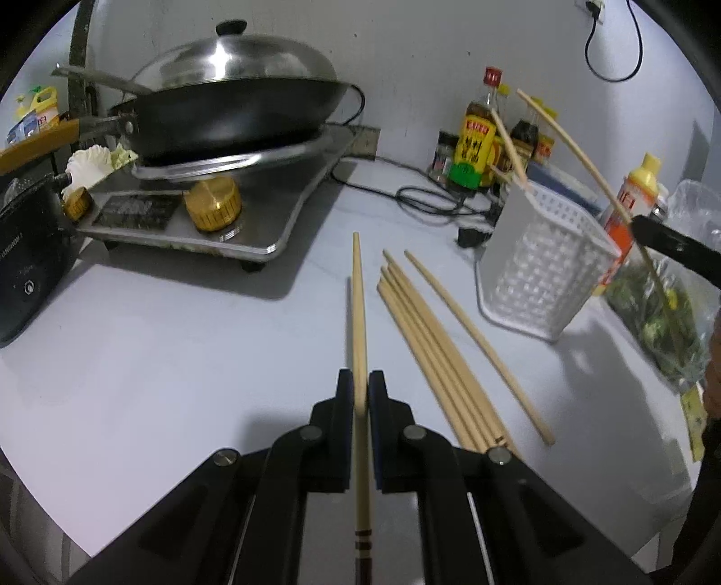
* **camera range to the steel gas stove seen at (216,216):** 0.16 metres
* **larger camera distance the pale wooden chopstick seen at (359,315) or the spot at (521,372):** the spot at (521,372)
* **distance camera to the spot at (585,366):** 0.21 metres
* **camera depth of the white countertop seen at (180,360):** 0.17 metres
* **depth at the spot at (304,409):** 0.16 metres
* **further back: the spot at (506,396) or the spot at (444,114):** the spot at (444,114)
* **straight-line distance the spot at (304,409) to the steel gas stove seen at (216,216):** 0.14 metres
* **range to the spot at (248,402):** 0.16 metres
